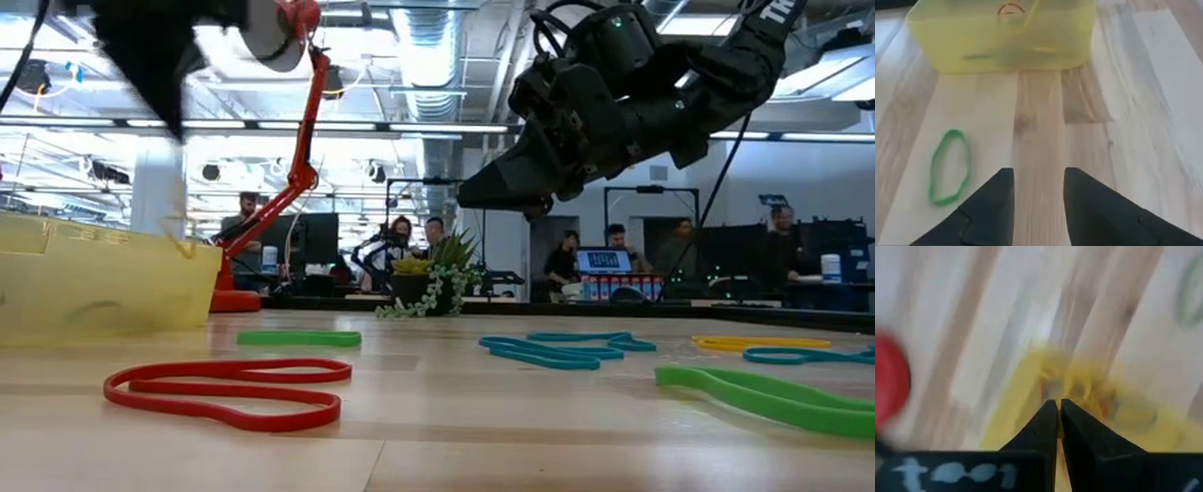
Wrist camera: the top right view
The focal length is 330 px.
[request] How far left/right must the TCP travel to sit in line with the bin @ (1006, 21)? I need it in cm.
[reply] left by 1.3cm
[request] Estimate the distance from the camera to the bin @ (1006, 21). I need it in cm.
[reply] 31.0cm
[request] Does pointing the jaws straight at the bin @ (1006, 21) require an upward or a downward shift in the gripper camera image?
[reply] up
